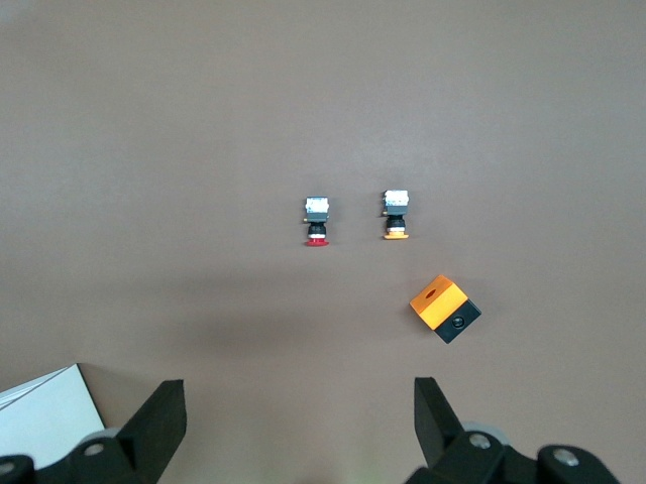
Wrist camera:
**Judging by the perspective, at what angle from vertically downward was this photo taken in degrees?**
About 6 degrees.

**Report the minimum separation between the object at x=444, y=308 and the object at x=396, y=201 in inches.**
About 3.1 inches.

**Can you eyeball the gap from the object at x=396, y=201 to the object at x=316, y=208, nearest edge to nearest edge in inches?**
About 3.4 inches.

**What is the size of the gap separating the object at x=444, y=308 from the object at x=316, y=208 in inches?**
About 6.4 inches.

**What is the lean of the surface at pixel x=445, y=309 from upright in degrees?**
About 85 degrees.

